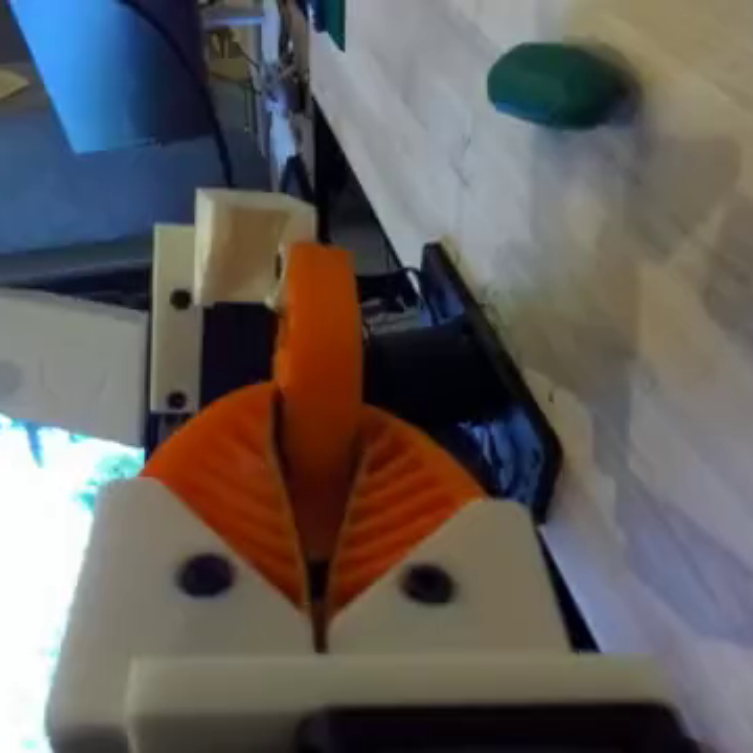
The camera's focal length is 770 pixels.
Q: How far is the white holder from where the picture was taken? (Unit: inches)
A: 10.8 in
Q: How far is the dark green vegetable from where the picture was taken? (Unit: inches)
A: 11.6 in
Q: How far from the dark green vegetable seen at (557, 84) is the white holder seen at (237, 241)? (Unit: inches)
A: 5.5 in
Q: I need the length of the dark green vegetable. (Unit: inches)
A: 2.5 in
